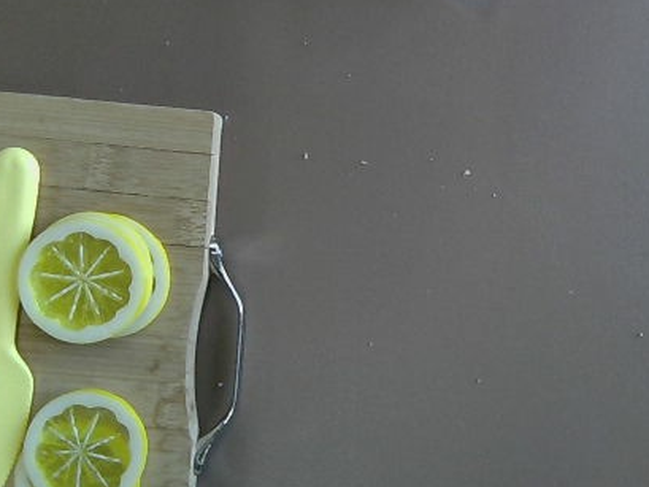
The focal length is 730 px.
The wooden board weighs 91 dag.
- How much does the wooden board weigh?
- 91 dag
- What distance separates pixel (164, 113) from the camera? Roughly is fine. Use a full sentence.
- The z-distance from the camera to pixel (164, 113) is 35 cm.
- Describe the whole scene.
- A wooden cutting board with a metal handle lies on a plain grey-brown surface, at the left of the view. On it are round lemon slices, some of them stacked, next to a pale yellow knife that is partly cut off by the edge. The rest of the surface is empty apart from a few tiny crumbs or specks.
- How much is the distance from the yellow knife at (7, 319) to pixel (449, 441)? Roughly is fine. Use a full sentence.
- A straight line from the yellow knife at (7, 319) to pixel (449, 441) would be 22 cm long.
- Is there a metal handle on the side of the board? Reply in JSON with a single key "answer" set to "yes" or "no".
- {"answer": "yes"}
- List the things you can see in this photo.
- cutting board with handle, lemon slices, yellow knife
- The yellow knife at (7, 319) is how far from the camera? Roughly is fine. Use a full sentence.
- Measured from the camera, the yellow knife at (7, 319) is 35 cm away.
